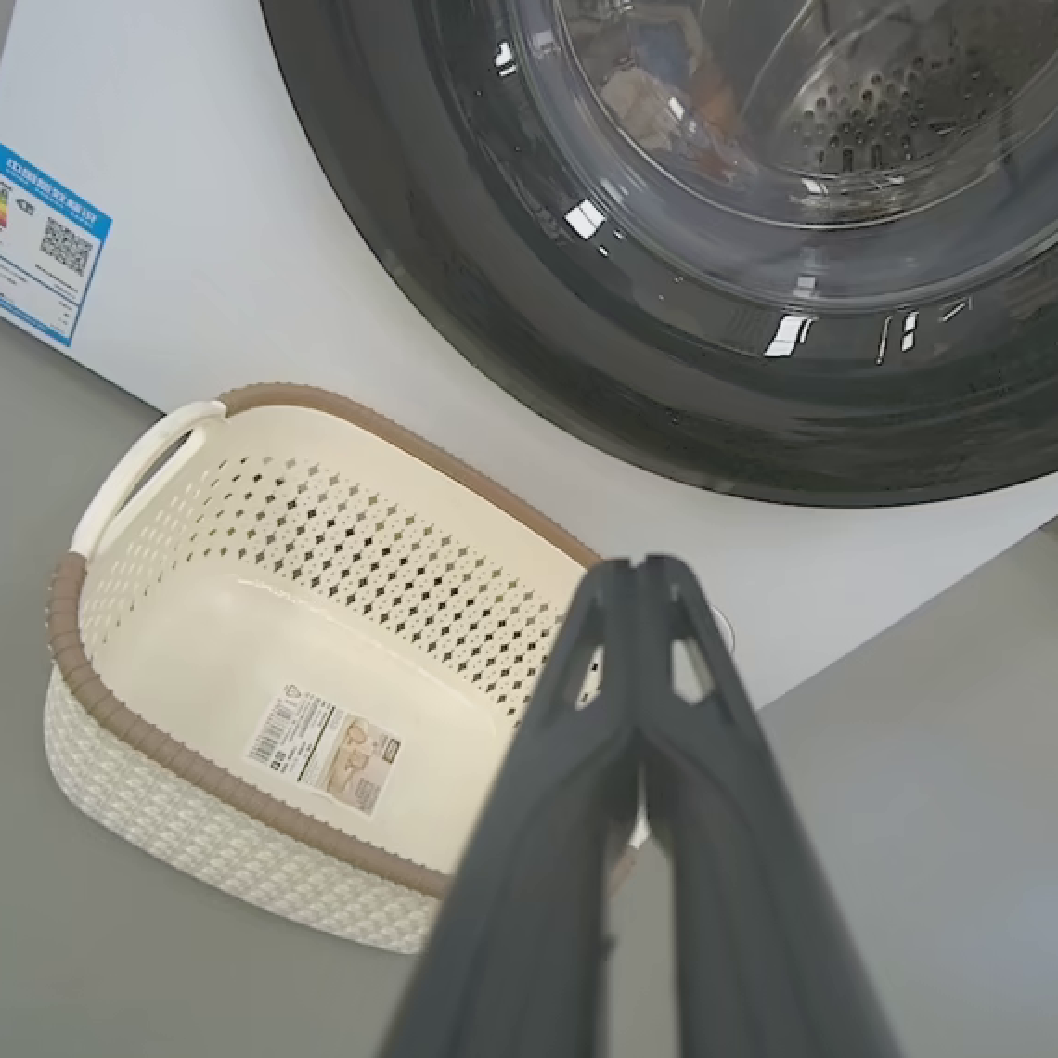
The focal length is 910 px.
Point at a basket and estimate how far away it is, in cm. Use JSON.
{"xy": [307, 596], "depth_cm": 53.6}
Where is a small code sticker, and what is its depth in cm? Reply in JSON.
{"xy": [333, 750], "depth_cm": 49.2}
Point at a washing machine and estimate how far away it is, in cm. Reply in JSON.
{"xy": [769, 132], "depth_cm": 41.4}
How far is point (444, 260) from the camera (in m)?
0.412
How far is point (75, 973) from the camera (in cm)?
36.7
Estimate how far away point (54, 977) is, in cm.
36.2
